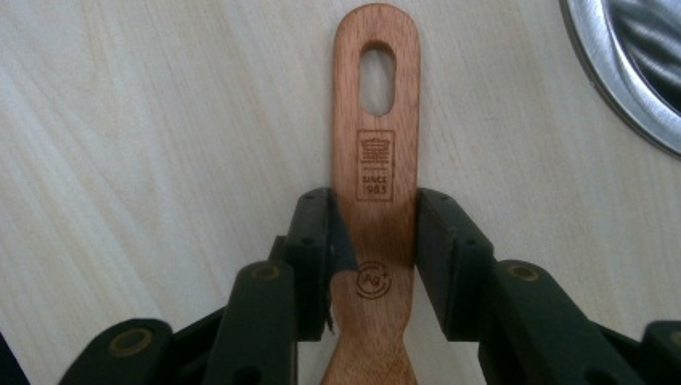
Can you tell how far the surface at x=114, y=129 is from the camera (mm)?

108 mm

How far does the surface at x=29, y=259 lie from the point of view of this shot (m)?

0.114 m

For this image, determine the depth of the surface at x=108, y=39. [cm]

10.4 cm

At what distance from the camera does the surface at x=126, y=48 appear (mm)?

105 mm

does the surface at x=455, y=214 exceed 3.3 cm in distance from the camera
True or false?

true

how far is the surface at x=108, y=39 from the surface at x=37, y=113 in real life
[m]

0.032 m

